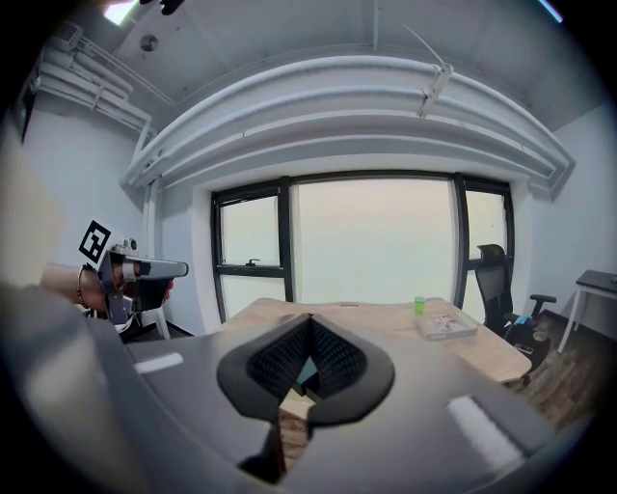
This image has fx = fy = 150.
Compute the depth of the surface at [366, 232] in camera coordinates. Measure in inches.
I'd estimate 49.4 in.
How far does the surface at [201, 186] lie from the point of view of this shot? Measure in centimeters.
Depth: 125.6 cm.
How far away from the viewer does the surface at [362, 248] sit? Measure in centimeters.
It's 127.3 cm away.
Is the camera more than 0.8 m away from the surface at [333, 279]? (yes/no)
Yes.
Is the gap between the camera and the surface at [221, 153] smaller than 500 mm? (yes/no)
No.
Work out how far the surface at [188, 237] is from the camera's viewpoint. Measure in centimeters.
Looks like 125.3 cm.
